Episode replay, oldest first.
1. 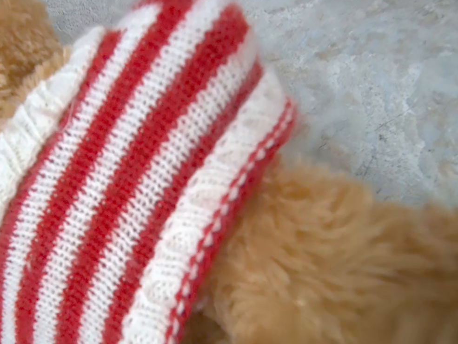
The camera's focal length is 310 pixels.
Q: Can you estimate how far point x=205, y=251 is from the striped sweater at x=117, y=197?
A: The distance is about 25 millimetres.
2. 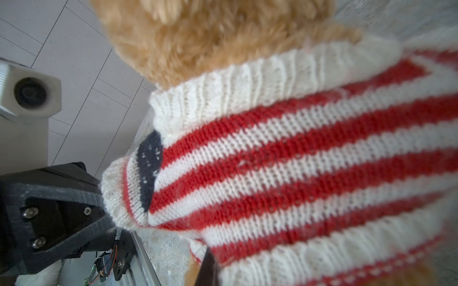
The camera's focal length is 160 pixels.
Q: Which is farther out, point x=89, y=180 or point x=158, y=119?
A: Probably point x=89, y=180.
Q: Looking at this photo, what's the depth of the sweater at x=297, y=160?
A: Somewhere near 50 millimetres.
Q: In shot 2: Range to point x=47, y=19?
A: Roughly 459 millimetres from the viewpoint.
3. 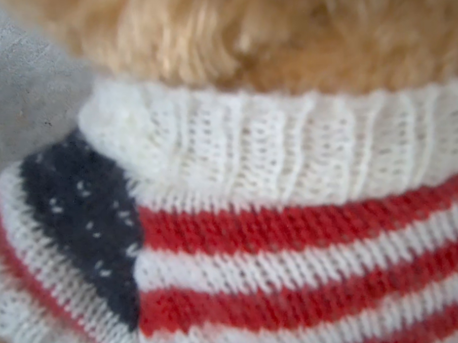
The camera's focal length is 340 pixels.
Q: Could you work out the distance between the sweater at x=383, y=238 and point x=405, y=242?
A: I'd say 4 millimetres.
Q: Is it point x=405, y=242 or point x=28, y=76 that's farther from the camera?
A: Point x=28, y=76 is more distant.
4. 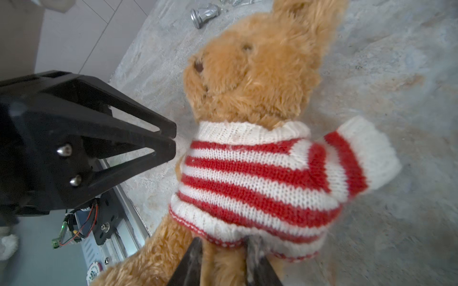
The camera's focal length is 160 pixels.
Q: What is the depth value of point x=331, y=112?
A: 175 millimetres from the camera.
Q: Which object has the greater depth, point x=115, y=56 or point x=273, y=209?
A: Point x=115, y=56 is farther.
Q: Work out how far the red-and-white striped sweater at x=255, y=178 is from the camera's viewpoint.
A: Roughly 94 millimetres.
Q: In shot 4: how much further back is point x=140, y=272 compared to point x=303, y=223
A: It's 21 millimetres deeper.
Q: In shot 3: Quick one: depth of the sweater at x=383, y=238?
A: It's about 57 millimetres away.
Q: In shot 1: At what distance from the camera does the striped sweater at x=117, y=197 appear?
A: Depth: 75 millimetres.
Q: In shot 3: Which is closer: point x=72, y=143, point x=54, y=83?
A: point x=72, y=143
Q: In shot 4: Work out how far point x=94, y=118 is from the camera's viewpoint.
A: Roughly 93 millimetres from the viewpoint.
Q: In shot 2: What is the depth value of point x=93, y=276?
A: Roughly 374 millimetres.
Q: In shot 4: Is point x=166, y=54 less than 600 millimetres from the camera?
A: Yep
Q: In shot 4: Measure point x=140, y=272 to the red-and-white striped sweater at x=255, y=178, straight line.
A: About 94 millimetres.
